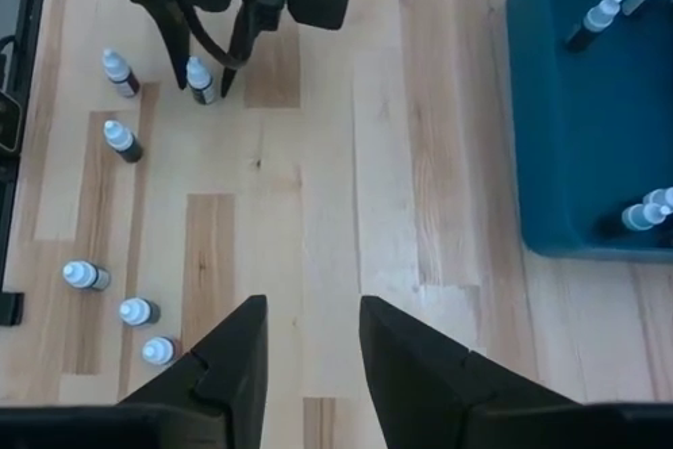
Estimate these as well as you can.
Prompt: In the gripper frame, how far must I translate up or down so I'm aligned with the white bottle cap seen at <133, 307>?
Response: It's 3.6 inches down.

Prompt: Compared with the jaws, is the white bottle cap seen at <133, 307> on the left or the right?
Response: The answer is left.

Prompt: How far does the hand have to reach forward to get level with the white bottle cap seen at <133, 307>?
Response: That'd be 6.3 inches.

